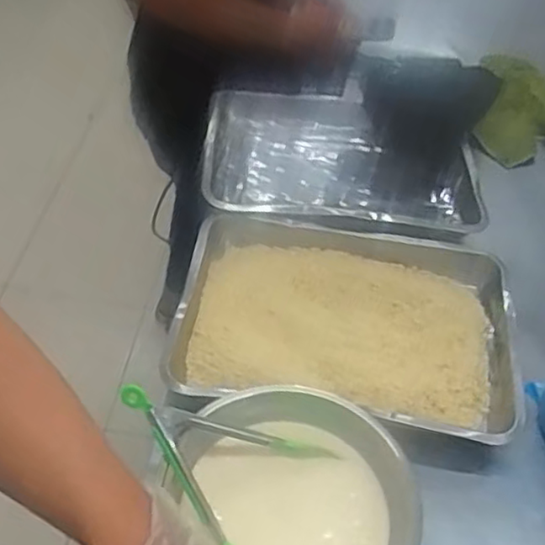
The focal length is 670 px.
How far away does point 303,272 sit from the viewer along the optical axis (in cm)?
83.7

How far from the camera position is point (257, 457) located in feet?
2.100

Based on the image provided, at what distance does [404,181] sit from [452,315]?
0.297 m

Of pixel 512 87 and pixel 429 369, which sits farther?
pixel 512 87

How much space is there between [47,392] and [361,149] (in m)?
0.757

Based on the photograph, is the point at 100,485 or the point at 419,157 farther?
the point at 419,157

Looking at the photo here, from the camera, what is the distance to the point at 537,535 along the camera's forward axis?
675 mm

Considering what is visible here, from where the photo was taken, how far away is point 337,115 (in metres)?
1.069

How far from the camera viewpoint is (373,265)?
2.805ft

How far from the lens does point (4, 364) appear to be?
0.415 m

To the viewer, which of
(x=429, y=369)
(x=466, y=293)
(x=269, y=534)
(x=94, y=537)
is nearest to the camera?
(x=94, y=537)

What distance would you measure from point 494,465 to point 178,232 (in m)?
0.883

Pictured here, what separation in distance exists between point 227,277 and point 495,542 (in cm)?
42.3

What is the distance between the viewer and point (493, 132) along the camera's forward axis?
1.117 m

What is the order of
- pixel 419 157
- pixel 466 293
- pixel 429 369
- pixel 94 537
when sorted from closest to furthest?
1. pixel 94 537
2. pixel 429 369
3. pixel 466 293
4. pixel 419 157

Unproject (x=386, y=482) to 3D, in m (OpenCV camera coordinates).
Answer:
(0.110, 0.204, 0.633)

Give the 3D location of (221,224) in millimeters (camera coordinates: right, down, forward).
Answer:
(-66, -60, 874)

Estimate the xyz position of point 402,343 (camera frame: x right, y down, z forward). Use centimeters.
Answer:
(15.0, 8.3, 76.8)

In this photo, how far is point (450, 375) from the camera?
733 millimetres

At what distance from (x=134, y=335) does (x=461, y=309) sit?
3.885 feet

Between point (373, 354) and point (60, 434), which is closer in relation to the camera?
point (60, 434)

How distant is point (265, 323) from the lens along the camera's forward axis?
782mm

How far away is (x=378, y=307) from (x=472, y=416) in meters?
0.169
